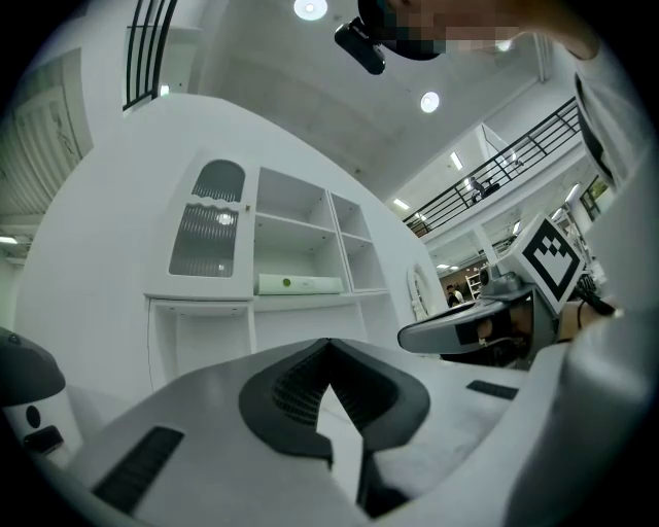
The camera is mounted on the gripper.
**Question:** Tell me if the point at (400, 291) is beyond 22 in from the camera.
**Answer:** yes

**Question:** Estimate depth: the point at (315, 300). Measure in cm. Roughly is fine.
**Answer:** 59 cm, roughly.

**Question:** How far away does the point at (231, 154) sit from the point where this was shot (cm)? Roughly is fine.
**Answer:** Roughly 56 cm.

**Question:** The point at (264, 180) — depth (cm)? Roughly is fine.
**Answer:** It's 72 cm away.

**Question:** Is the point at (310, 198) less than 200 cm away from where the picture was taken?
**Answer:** yes

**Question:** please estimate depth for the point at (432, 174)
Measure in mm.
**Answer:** I'd say 4412 mm.

